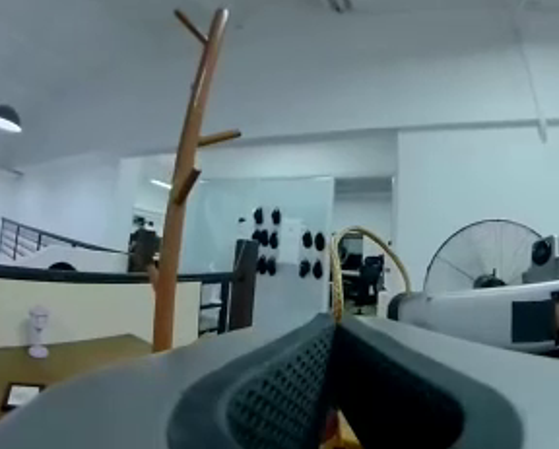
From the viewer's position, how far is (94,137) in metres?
3.823

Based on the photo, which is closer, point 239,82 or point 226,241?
point 239,82

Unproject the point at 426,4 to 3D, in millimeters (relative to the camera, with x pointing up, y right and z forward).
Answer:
(1878, 1223, 1868)

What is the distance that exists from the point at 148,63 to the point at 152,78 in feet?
1.106

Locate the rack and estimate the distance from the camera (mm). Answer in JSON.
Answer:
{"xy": [183, 189], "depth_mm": 468}

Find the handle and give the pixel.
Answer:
(336,286)

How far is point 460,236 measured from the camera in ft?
4.385

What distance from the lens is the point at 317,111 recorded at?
2.266 metres

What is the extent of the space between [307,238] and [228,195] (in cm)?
168.8

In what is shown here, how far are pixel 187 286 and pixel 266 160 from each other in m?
2.817

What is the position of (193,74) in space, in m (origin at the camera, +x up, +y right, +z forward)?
(1.637, -1.019, 3.011)

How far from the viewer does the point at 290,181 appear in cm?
458.3

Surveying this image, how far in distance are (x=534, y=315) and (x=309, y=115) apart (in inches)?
93.72

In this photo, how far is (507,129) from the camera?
1.581 meters

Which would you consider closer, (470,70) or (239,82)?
(470,70)

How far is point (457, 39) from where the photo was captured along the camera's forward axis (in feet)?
5.735

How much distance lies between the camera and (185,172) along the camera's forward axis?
500mm

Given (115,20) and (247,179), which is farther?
(247,179)

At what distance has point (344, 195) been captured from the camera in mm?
5098
